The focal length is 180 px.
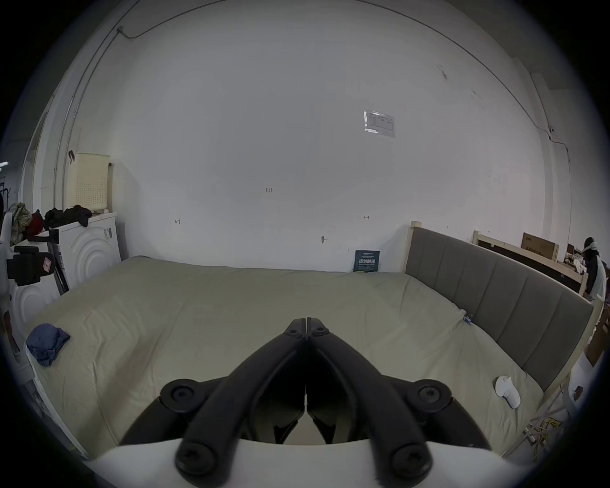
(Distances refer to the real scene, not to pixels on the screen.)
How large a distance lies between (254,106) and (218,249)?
3.078 feet

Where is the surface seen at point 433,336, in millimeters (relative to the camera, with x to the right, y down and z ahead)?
(435, 313, 456)

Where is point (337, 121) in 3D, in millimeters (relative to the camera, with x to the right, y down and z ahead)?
(201, -754, 933)

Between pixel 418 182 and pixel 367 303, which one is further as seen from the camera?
pixel 418 182

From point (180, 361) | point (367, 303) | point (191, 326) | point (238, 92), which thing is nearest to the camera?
point (180, 361)

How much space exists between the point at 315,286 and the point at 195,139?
3.827 feet

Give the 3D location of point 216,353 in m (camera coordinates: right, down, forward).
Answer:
(-0.247, 0.303, 0.405)

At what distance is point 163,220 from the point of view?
1.009 meters

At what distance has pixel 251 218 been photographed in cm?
104.6

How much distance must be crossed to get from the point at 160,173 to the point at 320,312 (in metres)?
1.335

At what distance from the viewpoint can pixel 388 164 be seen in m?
1.011

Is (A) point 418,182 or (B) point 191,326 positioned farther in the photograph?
(A) point 418,182

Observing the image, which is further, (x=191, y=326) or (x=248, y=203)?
(x=248, y=203)

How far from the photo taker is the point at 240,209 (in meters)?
1.030

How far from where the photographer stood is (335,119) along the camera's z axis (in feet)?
3.047

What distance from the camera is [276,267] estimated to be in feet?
3.686

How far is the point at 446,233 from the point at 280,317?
136.5 cm

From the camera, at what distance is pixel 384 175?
102.6 centimetres

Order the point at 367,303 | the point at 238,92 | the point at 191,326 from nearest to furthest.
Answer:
the point at 191,326
the point at 367,303
the point at 238,92

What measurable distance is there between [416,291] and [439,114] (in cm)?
136.7

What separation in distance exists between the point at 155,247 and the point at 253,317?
1.067 metres

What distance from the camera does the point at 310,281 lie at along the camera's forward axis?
36.44 inches

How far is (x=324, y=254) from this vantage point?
1.123 metres
